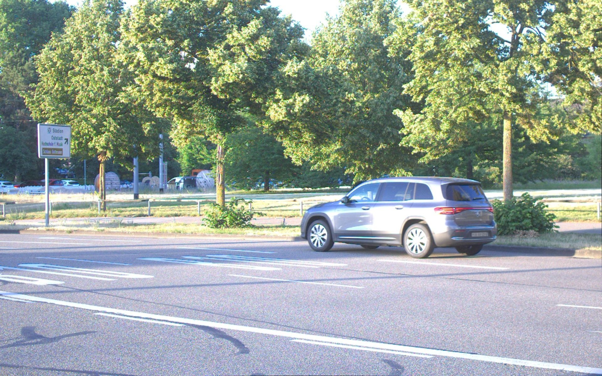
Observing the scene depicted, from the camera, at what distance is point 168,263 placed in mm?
19951

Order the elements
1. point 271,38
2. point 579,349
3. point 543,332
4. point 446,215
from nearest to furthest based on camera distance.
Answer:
point 579,349, point 543,332, point 446,215, point 271,38

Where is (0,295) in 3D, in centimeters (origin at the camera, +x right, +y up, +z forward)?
(-395, -146, 1423)

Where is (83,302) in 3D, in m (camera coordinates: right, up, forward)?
(-2.67, -1.46, 13.33)

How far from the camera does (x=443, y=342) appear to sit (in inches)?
404

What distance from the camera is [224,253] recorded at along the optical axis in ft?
75.4

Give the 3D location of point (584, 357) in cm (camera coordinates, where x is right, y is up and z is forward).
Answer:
(251, -152, 944)

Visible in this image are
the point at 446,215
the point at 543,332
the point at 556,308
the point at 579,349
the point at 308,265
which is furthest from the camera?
the point at 446,215

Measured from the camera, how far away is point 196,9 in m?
32.6

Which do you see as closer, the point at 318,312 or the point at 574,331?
the point at 574,331

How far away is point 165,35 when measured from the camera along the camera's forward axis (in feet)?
106

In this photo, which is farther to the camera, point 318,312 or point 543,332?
point 318,312

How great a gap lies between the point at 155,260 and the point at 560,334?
11.4m

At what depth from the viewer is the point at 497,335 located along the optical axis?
10.7 m

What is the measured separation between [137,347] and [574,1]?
18400 millimetres

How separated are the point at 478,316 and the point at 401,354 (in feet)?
9.71

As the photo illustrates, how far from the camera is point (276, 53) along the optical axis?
3226 centimetres

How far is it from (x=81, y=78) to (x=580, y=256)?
28.3 metres

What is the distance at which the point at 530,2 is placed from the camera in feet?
83.8

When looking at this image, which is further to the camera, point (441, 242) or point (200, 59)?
point (200, 59)

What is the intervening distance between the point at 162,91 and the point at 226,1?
3914 mm

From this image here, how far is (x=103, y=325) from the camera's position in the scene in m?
11.2

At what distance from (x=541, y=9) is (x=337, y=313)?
15.0 m
